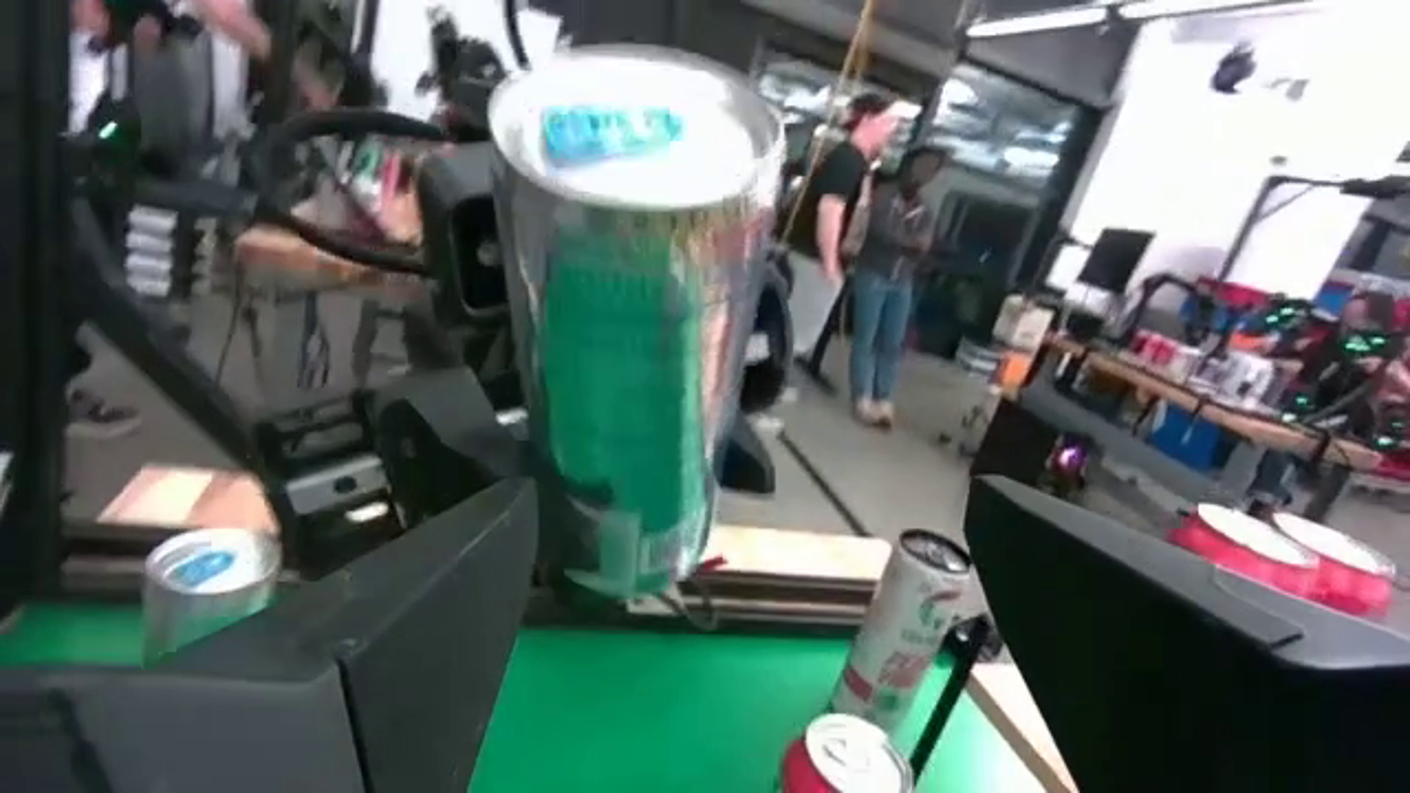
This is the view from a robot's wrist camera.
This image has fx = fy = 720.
Jaw opening for the silver can at (640, 133)?
5.0 cm, roughly.
What's the overall length of the silver can at (640, 133)?
Estimated 12.5 cm.
Pick the nearer of the silver can at (640, 133) and the red can at (844, 758).
Pretty sure it's the silver can.
